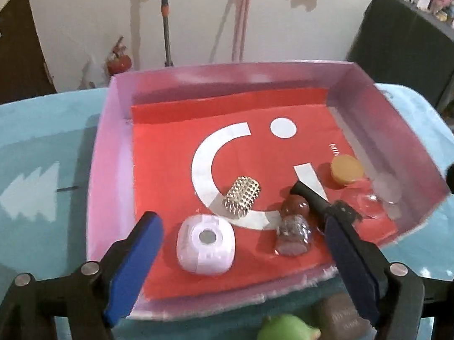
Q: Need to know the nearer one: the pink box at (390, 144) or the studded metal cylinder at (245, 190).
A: studded metal cylinder
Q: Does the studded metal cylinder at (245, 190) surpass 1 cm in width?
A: yes
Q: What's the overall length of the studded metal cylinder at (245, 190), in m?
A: 0.037
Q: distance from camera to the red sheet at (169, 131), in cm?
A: 28.9
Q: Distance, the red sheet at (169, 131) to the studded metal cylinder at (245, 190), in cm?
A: 12.1
